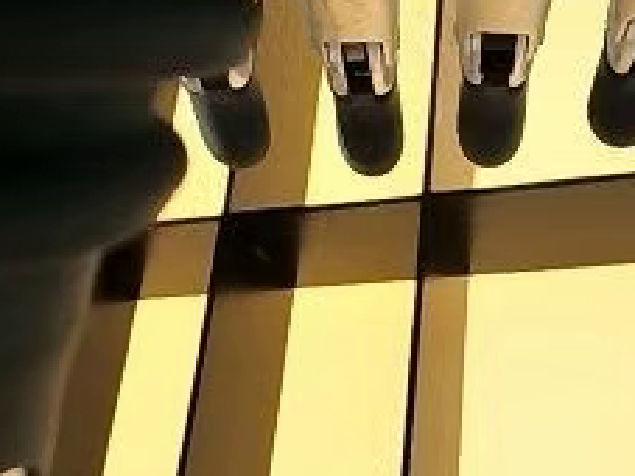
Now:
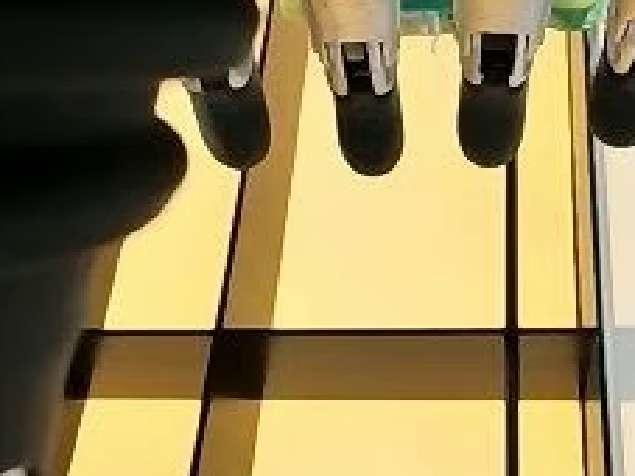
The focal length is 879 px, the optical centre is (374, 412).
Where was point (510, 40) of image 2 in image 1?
on the gripper
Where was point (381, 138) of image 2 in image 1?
on the gripper
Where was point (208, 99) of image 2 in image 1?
on the gripper
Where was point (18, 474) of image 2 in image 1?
on the gripper
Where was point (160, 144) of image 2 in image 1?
on the gripper
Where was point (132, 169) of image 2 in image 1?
on the gripper
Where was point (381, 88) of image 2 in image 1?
on the gripper
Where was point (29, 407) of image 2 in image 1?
on the gripper
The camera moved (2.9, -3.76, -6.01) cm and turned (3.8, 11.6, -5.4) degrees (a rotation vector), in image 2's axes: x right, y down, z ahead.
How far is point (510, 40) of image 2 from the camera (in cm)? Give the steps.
Match in image 1: it moves with the camera, so can't triangulate
Depth by eye ≈ 16.3 cm
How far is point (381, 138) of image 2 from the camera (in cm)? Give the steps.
Match in image 1: it moves with the camera, so can't triangulate
Depth by eye ≈ 19.4 cm
